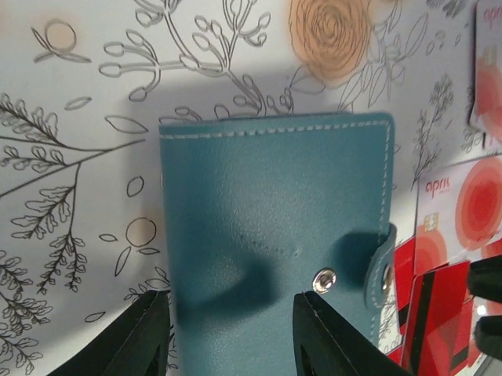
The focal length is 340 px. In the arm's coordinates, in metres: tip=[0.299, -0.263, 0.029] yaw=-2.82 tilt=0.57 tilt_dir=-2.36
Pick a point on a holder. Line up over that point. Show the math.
Holder: pixel (269, 203)
Spot straight below the gripper: (233, 309)
Error right in the image ≈ 0.009 m
Error up in the image ≈ 0.031 m
Image right, in the arm's axes = (cos(yaw), sin(yaw)) = (cos(-2.82), sin(-2.82)) = (-0.949, -0.316)
Image up, in the arm's axes = (-sin(yaw), cos(yaw)) = (0.316, -0.949)
Move = error right × image right + error up × image up = 0.009 × (-0.949, -0.316) + 0.031 × (0.316, -0.949) = (0.001, -0.032) m
New position = tip + move = (0.299, -0.263) + (0.001, -0.032) = (0.300, -0.295) m
Length of the move = √(0.001² + (-0.032)²) = 0.032 m
Lined up before the move (within 0.02 m)? 0.032 ≥ 0.02, so no
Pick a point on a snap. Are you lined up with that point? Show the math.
Snap: pixel (324, 280)
Spot straight below the gripper: (233, 309)
Error right in the image ≈ 0.029 m
Error up in the image ≈ 0.004 m
Image right, in the arm's axes = (cos(yaw), sin(yaw)) = (cos(-2.82), sin(-2.82)) = (-0.949, -0.316)
Image up, in the arm's axes = (-sin(yaw), cos(yaw)) = (0.316, -0.949)
Move = error right × image right + error up × image up = 0.029 × (-0.949, -0.316) + 0.004 × (0.316, -0.949) = (-0.026, -0.013) m
New position = tip + move = (0.299, -0.263) + (-0.026, -0.013) = (0.273, -0.276) m
Length of the move = √((-0.026)² + (-0.013)²) = 0.029 m
Lined up (within 0.02 m)? 0.029 ≥ 0.02, so no
